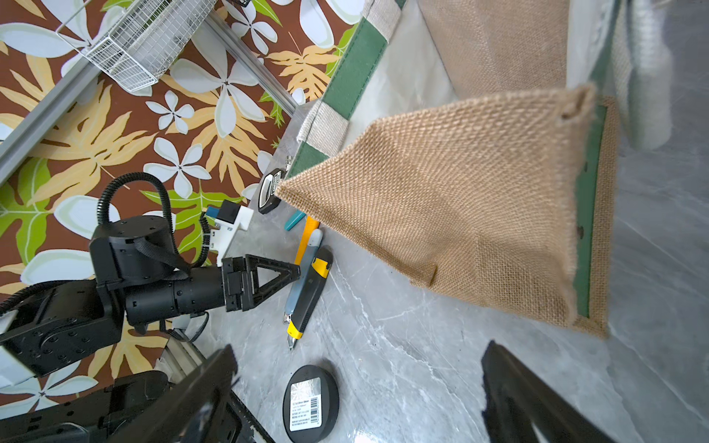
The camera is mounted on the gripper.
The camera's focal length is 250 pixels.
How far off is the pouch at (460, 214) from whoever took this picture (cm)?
About 20.3 cm from the camera.
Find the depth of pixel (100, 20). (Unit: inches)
Roughly 20.6 in.
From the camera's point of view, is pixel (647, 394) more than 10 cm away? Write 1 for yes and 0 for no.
1
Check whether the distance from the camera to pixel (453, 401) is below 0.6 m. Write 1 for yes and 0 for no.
1
